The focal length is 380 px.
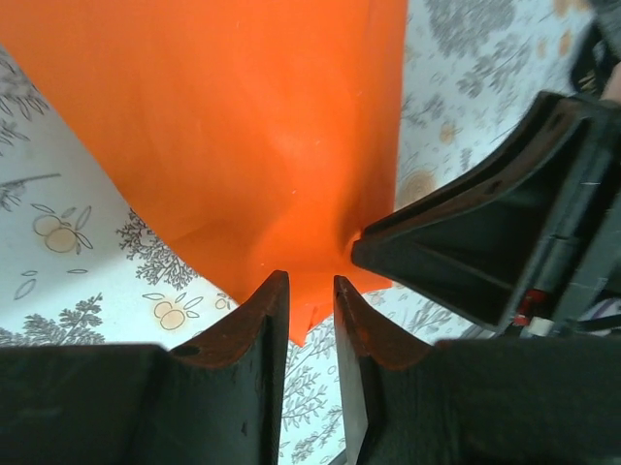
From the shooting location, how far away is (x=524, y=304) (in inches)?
6.65

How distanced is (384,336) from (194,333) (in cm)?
12.9

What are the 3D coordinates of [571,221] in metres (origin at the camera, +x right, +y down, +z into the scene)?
(0.101, -0.005, 0.143)

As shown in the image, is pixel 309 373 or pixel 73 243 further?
pixel 309 373

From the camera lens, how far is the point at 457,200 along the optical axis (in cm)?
17.3

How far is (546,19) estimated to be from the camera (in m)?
0.321

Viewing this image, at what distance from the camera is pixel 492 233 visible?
167 millimetres

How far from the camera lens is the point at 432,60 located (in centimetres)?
24.8

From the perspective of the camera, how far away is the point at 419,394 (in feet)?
0.146

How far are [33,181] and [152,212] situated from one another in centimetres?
4.3

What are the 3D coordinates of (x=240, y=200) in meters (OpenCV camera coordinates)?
(-0.032, -0.016, 0.182)

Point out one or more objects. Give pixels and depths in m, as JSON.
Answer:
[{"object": "orange paper", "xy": [251, 125], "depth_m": 0.179}]

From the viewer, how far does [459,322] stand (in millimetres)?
335

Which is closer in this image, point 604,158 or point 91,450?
point 91,450

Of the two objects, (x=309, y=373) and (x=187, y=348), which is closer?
(x=187, y=348)

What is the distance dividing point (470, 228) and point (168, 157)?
13.5cm

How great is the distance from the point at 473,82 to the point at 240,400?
29.1cm

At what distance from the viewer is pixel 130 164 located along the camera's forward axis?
0.502ft
